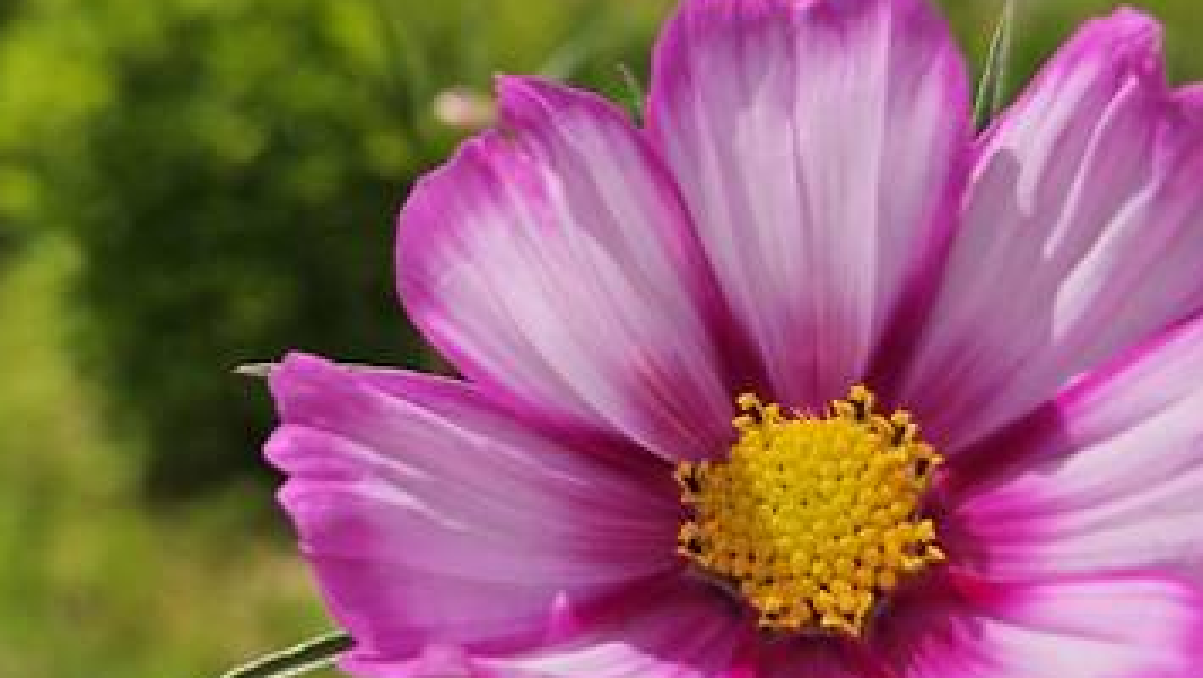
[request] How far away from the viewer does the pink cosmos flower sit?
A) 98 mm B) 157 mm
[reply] B) 157 mm
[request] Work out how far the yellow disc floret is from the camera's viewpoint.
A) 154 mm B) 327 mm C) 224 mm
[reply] A) 154 mm
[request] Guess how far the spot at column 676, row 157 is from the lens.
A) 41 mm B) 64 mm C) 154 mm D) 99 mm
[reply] C) 154 mm
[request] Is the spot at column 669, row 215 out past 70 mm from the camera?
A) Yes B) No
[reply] A) Yes
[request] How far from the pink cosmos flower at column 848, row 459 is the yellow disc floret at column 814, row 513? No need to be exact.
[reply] 6 mm
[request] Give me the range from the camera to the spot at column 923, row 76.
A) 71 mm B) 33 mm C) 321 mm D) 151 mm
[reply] D) 151 mm
